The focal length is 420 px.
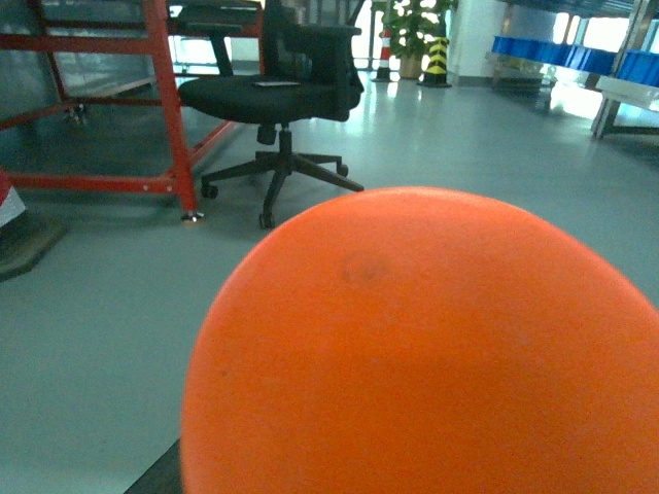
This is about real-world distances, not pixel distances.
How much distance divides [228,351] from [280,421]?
0.051 ft

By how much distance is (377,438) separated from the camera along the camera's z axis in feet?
0.207

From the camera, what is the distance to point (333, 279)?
0.077 meters

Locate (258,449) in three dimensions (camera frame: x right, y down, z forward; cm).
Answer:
(-1.2, 2.9, 6.3)

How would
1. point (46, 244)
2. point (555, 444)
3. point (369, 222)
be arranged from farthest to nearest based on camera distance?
point (46, 244) > point (369, 222) > point (555, 444)

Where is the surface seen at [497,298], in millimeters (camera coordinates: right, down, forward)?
(29, 8, 74)

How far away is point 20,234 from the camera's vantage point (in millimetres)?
1255

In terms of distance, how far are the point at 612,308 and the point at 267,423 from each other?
0.062 m

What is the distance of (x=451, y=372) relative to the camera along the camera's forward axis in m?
0.068

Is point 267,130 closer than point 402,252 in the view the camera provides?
No

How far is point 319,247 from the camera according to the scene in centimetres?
8.1

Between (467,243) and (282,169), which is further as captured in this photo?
(282,169)

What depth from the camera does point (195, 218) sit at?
146.3cm

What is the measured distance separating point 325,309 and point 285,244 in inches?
0.65

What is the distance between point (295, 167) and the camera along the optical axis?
5.266 ft

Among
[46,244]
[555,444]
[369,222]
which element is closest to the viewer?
[555,444]

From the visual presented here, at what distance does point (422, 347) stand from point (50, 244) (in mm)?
1521

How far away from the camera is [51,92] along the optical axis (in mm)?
2541

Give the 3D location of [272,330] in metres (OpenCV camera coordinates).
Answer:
(-0.011, 0.013, 0.073)

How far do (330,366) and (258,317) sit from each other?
0.016m

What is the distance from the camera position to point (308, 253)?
3.17 inches

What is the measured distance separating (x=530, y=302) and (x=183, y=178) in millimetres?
1441
